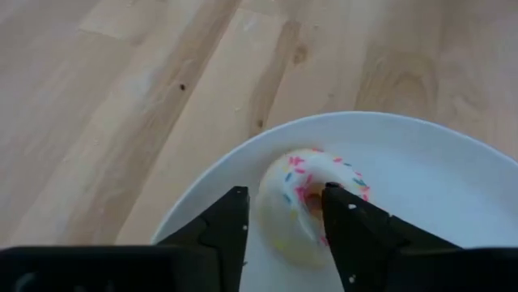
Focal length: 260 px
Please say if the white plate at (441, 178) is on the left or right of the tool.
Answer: right
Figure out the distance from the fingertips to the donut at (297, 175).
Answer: approximately 1.0 centimetres
